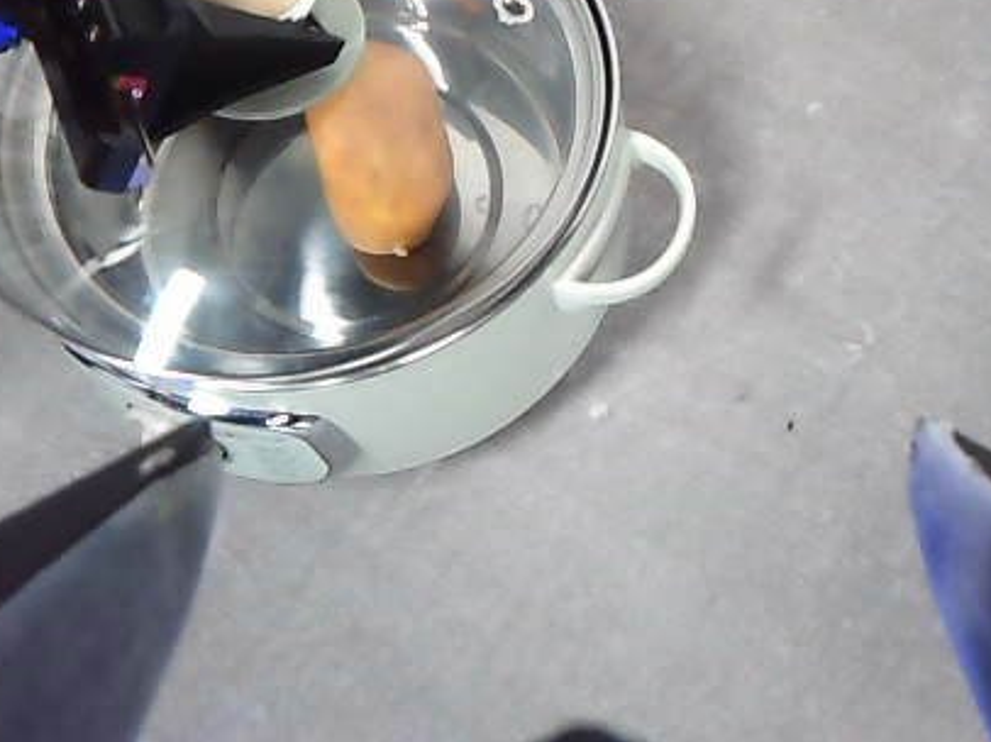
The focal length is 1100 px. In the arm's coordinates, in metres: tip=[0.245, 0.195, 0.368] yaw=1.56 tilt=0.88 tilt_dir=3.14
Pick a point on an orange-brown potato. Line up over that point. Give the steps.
Orange-brown potato: at (379, 154)
Spot straight below the gripper: (563, 723)
Offset right in the picture ≈ -0.076 m
Offset up in the picture ≈ 0.195 m
Picture right, in the arm's axes = (cos(yaw), sin(yaw)) = (cos(1.56), sin(1.56)) = (0.011, 1.000)
Picture up, in the arm's axes = (-sin(yaw), cos(yaw)) = (-1.000, 0.011)
Move = offset right × picture right + offset up × picture up = -0.076 × (0.011, 1.000) + 0.195 × (-1.000, 0.011) = (-0.196, -0.074) m
New position = tip + move = (0.245, 0.195) + (-0.196, -0.074) = (0.049, 0.121) m
Distance to move = √((-0.196)² + (-0.074)²) = 0.210 m
Lined up before moving (within 0.02 m)? 0.210 ≥ 0.02, so no
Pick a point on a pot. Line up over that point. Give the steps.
Pot: at (474, 384)
Spot straight below the gripper: (563, 723)
Offset right in the picture ≈ -0.035 m
Offset up in the picture ≈ 0.107 m
Picture right, in the arm's axes = (cos(yaw), sin(yaw)) = (cos(1.56), sin(1.56)) = (0.011, 1.000)
Picture up, in the arm's axes = (-sin(yaw), cos(yaw)) = (-1.000, 0.011)
Move = offset right × picture right + offset up × picture up = -0.035 × (0.011, 1.000) + 0.107 × (-1.000, 0.011) = (-0.107, -0.034) m
New position = tip + move = (0.245, 0.195) + (-0.107, -0.034) = (0.138, 0.161) m
Distance to move = √((-0.107)² + (-0.034)²) = 0.112 m
Lined up before moving (within 0.02 m)? 0.112 ≥ 0.02, so no
